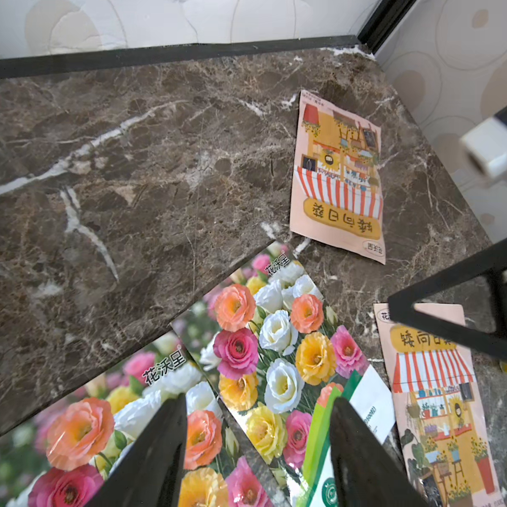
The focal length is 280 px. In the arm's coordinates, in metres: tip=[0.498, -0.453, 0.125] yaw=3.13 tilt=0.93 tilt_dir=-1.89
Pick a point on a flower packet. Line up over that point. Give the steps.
Flower packet: pixel (263, 333)
Spot straight below the gripper: (194, 398)
Offset right in the picture ≈ 0.048 m
Offset up in the picture ≈ 0.041 m
Picture right, in the arm's axes = (cos(yaw), sin(yaw)) = (cos(3.13), sin(3.13)) = (-1.000, 0.012)
Picture up, in the arm's axes = (-sin(yaw), cos(yaw)) = (-0.012, -1.000)
Move = offset right × picture right + offset up × picture up = 0.048 × (-1.000, 0.012) + 0.041 × (-0.012, -1.000) = (-0.048, -0.040) m
New position = tip + move = (0.498, -0.453) + (-0.048, -0.040) = (0.450, -0.493) m
Length of the move = √((-0.048)² + (-0.040)²) = 0.062 m
Lined up already (within 0.02 m)? 0.062 ≥ 0.02, so no
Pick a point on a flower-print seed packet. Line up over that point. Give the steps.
Flower-print seed packet: pixel (336, 201)
Spot straight below the gripper: (194, 398)
Offset right in the picture ≈ 0.129 m
Offset up in the picture ≈ 0.167 m
Picture right, in the arm's axes = (cos(yaw), sin(yaw)) = (cos(3.13), sin(3.13)) = (-1.000, 0.012)
Picture up, in the arm's axes = (-sin(yaw), cos(yaw)) = (-0.012, -1.000)
Move = offset right × picture right + offset up × picture up = 0.129 × (-1.000, 0.012) + 0.167 × (-0.012, -1.000) = (-0.131, -0.165) m
New position = tip + move = (0.498, -0.453) + (-0.131, -0.165) = (0.367, -0.618) m
Length of the move = √((-0.131)² + (-0.165)²) = 0.211 m
Lined up already (within 0.02 m)? 0.211 ≥ 0.02, so no
